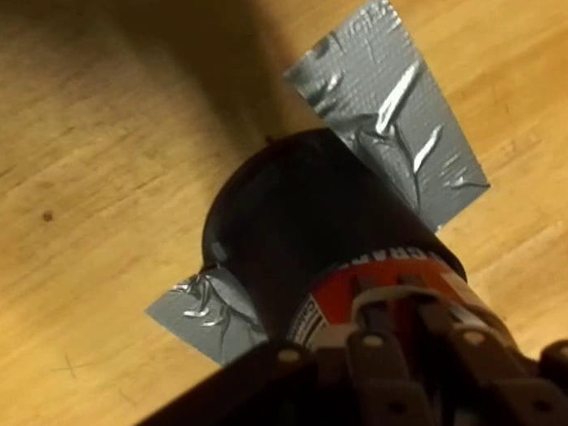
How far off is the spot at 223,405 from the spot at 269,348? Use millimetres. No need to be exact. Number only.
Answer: 19
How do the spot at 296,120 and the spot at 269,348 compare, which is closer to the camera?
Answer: spot at 269,348
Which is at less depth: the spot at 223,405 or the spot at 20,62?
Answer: spot at 223,405
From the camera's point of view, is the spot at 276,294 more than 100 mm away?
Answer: Yes.
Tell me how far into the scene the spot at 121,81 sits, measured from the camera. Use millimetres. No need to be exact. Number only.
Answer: 217
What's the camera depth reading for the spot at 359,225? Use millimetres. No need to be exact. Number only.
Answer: 220
